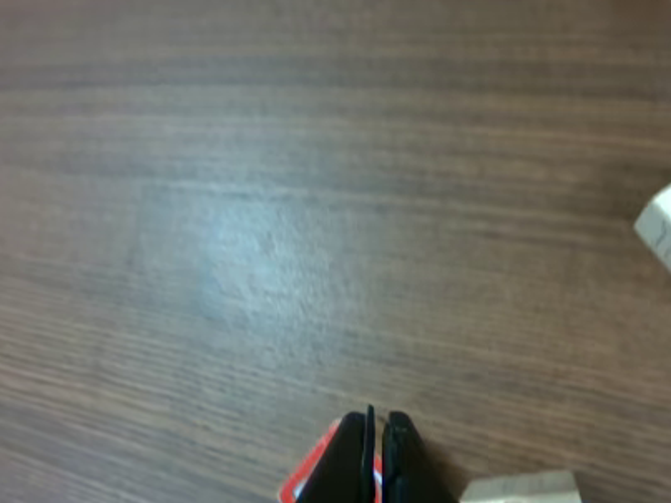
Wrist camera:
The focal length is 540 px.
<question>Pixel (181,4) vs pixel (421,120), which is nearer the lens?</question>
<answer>pixel (421,120)</answer>
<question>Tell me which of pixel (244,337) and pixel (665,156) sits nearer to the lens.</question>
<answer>pixel (665,156)</answer>
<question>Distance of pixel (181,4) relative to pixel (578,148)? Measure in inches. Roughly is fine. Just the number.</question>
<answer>7</answer>
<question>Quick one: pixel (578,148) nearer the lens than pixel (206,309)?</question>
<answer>Yes.</answer>
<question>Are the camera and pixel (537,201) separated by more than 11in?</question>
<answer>No.</answer>
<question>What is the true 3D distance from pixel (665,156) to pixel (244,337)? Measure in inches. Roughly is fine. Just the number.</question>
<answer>6</answer>
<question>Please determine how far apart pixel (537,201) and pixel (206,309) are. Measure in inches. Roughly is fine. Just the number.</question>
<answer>5</answer>
